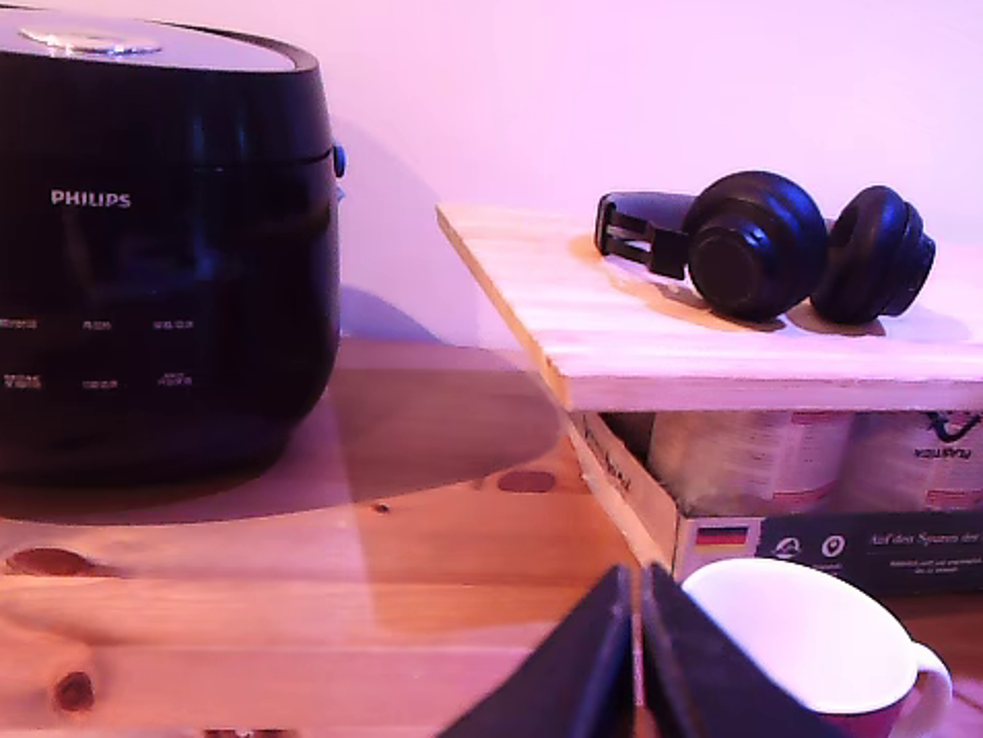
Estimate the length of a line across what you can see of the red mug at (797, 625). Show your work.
True span ≈ 8.3 cm
Edge pixels: (706, 565), (905, 697)
Span in pixels = √((905 − 706)² + (697 − 565)²) = 239 px
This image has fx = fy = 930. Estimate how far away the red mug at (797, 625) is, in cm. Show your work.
Distance from the camera = focal length × true span / span in pixels = 930 × 8.3 / 239 = 32.3 cm
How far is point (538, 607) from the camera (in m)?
0.458
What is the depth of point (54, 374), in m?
0.425
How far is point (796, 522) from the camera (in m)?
0.472
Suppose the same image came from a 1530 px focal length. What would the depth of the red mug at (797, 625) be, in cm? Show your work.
Distance from the camera = focal length × true span / span in pixels = 1530 × 8.3 / 239 = 53.1 cm
